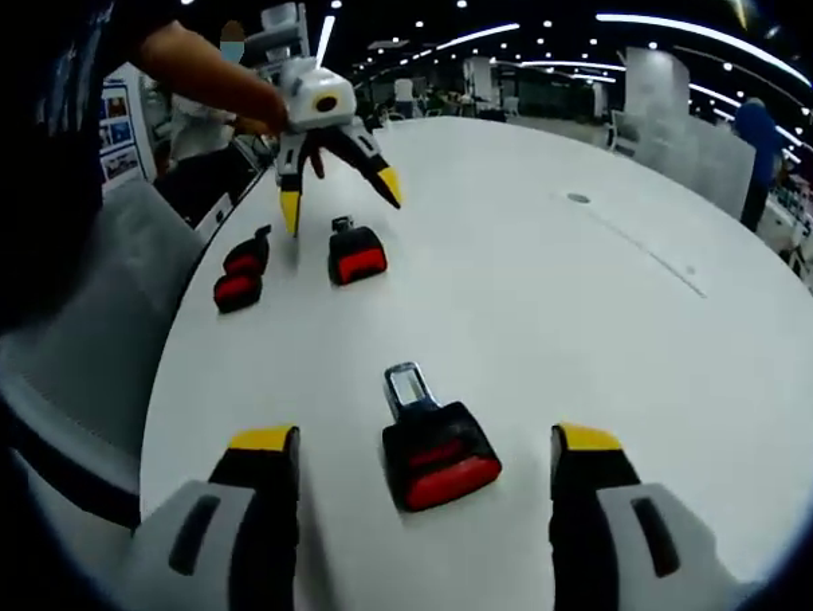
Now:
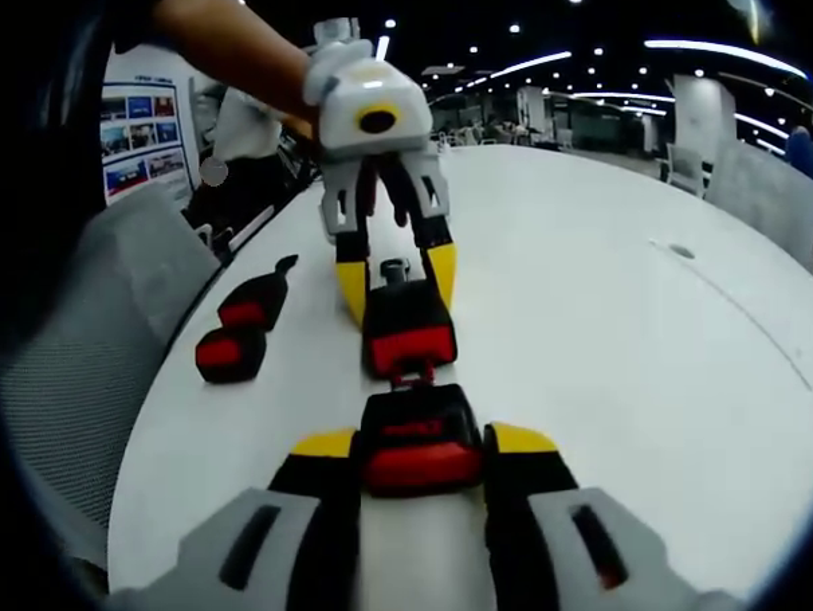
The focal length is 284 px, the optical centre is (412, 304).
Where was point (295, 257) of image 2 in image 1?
[269, 226]
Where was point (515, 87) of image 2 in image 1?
[462, 58]
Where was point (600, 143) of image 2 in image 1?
[548, 109]
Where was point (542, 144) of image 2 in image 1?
[487, 112]
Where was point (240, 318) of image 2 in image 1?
[241, 266]
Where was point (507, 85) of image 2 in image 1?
[454, 56]
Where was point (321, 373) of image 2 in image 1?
[305, 289]
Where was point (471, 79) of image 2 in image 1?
[416, 52]
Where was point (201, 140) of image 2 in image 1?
[153, 135]
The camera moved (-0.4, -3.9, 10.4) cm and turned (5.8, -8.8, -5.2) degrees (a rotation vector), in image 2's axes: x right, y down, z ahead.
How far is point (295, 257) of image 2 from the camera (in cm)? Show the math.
Same point in image 1: (269, 226)
Lens distortion: too large to triangulate
Depth ≈ 34.0 cm
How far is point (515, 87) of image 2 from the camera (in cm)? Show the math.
Same point in image 1: (462, 58)
Lens distortion: too large to triangulate
Depth ≈ 446.9 cm
